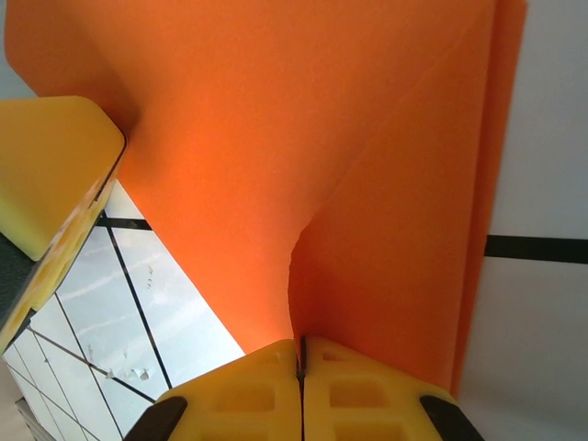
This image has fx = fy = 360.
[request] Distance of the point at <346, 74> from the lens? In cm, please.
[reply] That's 6.3 cm.
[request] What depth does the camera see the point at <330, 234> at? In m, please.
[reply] 0.076 m.
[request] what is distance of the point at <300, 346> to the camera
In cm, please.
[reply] Roughly 8.3 cm.
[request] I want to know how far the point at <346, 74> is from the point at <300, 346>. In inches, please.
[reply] They're about 2.3 in apart.
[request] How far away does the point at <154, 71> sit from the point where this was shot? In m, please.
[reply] Its depth is about 0.090 m.
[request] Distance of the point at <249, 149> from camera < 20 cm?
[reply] Yes.
